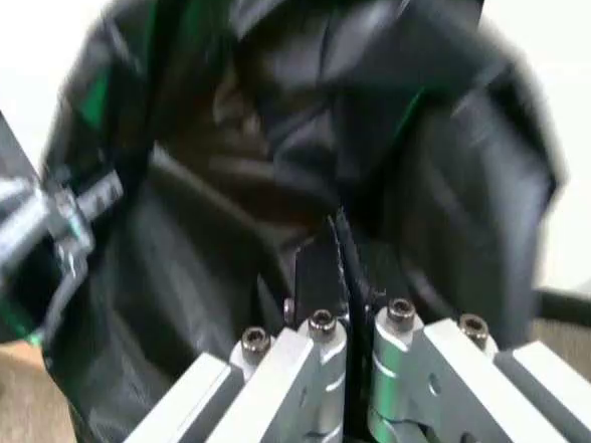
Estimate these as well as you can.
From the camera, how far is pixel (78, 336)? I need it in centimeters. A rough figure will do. 20 centimeters
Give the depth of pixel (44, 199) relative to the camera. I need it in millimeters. 177 millimeters
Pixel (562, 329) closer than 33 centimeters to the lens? no
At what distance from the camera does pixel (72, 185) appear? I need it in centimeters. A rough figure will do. 20 centimeters
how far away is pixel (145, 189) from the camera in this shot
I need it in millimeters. 232 millimeters
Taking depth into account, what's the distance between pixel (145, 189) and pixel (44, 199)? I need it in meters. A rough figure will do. 0.06 meters
